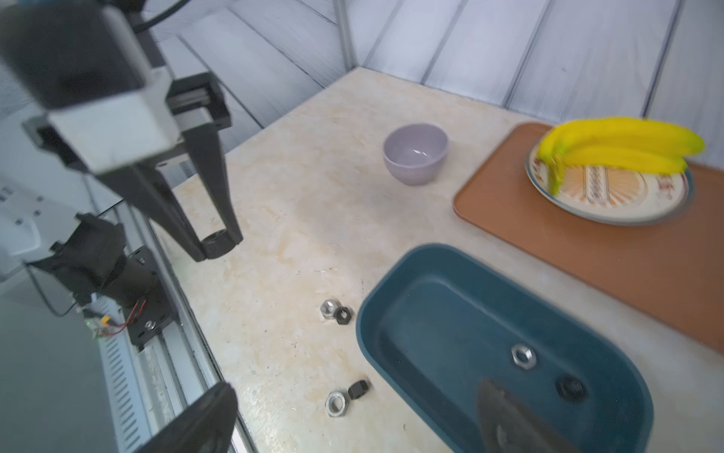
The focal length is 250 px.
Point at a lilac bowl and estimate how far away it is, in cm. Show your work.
Location: (416, 147)
Opposite edges: (416, 124), (416, 185)
Apparent size = 185 - 124 = 61 px
Physical size ≈ 11.3 cm
Depth = focal length × physical size / apparent size = 250 × 11.3 / 61 = 46.3 cm
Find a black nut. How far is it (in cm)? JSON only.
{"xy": [358, 389], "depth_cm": 29.2}
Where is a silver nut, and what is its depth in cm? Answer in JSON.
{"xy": [335, 404], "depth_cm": 30.0}
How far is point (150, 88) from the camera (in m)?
0.10
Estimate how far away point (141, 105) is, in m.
0.09
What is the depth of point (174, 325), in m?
0.40
